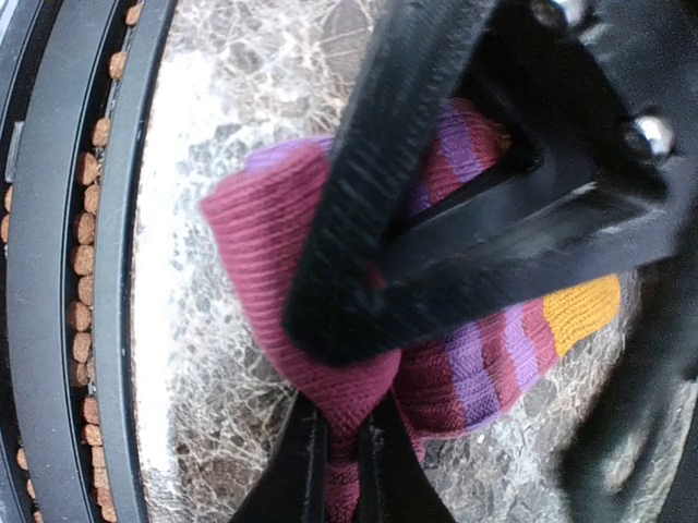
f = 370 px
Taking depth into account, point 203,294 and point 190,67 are 61 millimeters apart.
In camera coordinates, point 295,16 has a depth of 92 millimeters.
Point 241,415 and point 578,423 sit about 127 millimeters from each other.
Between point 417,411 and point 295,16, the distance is 111 millimeters.
